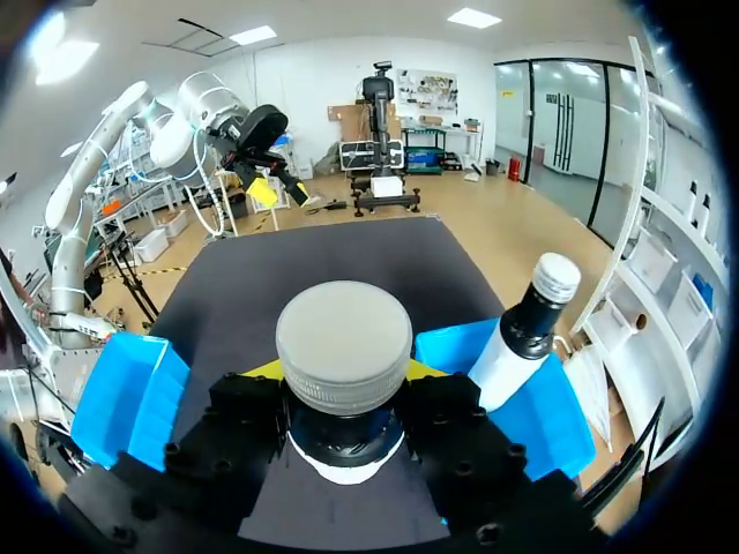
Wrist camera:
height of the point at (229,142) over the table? ~277 mm
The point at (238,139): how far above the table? ~278 mm
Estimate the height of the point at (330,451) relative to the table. ~183 mm
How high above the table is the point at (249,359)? ~0 mm
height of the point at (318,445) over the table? ~184 mm
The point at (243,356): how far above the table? ~0 mm
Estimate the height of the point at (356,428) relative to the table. ~198 mm
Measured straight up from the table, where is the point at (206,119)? ~330 mm
